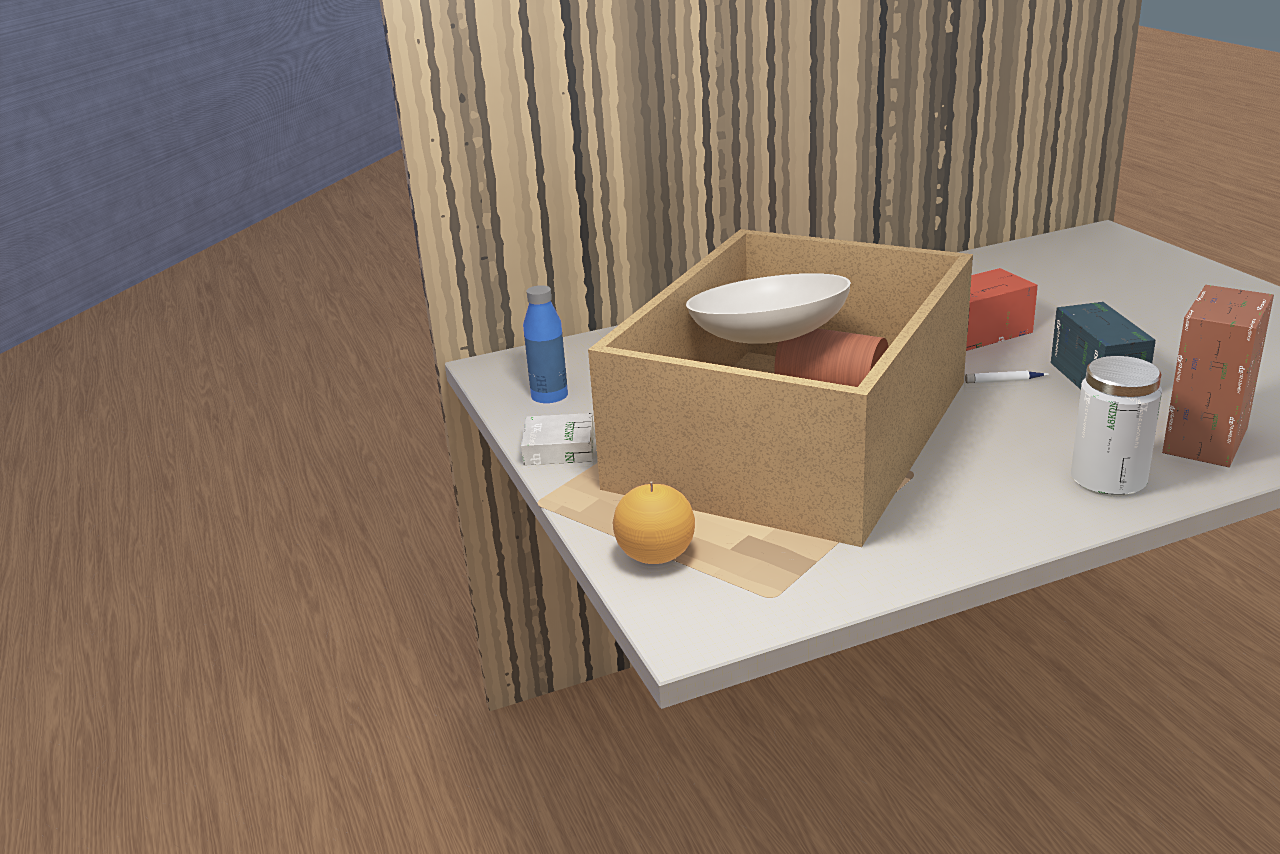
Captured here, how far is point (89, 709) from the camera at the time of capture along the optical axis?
79.43 inches

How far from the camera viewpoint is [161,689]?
2.053 meters

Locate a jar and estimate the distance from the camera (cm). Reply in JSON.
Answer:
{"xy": [1116, 425], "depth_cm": 122.5}

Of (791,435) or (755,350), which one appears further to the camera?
(755,350)

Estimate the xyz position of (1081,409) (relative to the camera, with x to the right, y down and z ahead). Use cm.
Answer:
(45.7, -1.8, 125.5)

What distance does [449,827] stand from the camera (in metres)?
1.739

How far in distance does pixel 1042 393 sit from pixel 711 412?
0.495m

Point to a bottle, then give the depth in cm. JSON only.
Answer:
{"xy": [544, 347], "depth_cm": 150.3}

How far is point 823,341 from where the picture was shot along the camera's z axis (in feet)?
4.559

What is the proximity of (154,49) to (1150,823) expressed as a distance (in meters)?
3.530

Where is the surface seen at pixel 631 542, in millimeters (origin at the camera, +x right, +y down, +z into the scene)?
(-8, 112, 1173)

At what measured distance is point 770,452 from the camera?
1.212 metres

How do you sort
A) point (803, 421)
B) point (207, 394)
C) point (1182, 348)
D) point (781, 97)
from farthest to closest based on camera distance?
point (207, 394), point (781, 97), point (1182, 348), point (803, 421)

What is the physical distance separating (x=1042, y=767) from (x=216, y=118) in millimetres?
3437

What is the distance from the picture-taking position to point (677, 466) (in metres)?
1.275

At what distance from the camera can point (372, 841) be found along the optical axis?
5.658ft

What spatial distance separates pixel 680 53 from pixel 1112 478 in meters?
0.788

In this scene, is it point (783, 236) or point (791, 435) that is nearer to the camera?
point (791, 435)

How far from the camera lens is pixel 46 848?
174.9cm
